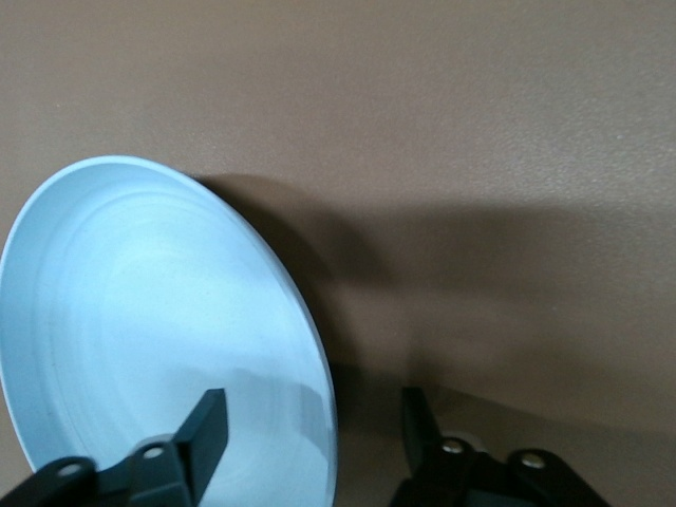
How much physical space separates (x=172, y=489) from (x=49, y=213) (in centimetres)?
16.3

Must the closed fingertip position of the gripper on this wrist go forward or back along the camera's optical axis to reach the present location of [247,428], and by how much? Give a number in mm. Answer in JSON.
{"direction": "forward", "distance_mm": 21}

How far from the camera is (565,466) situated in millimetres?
100

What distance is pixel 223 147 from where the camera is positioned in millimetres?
181

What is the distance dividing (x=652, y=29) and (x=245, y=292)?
16.6 cm

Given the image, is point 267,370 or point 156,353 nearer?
point 267,370

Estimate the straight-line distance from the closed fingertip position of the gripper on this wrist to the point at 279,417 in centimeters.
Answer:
2.3

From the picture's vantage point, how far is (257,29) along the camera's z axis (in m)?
0.169

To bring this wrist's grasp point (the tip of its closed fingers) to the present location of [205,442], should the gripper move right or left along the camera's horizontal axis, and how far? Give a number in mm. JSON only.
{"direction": "left", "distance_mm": 32}

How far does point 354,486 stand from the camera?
0.172 meters

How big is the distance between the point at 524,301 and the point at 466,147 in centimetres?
5.7

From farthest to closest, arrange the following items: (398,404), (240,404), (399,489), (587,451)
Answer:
(240,404), (398,404), (587,451), (399,489)

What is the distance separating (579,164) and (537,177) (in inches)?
0.50

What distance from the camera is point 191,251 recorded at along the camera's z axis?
0.187 meters

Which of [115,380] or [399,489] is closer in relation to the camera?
[399,489]

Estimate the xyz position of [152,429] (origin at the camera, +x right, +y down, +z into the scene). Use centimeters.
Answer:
(-9.7, 9.0, 21.0)

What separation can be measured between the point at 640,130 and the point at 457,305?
0.256ft

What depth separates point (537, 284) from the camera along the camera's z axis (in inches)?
5.40

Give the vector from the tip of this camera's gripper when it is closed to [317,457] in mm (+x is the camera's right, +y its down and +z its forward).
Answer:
(1, 23, 2)

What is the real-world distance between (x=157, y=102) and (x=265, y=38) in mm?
64

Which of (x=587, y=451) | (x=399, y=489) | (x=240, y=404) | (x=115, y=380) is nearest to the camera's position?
(x=399, y=489)

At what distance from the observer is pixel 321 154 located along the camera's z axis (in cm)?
16.3

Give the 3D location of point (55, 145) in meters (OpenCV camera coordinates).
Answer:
(-0.158, -0.061, 0.224)

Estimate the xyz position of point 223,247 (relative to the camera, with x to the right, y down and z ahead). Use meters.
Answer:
(-0.051, -0.003, 0.179)

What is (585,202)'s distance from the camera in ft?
0.423

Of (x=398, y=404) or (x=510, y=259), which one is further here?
(x=398, y=404)

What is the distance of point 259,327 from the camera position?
0.579ft
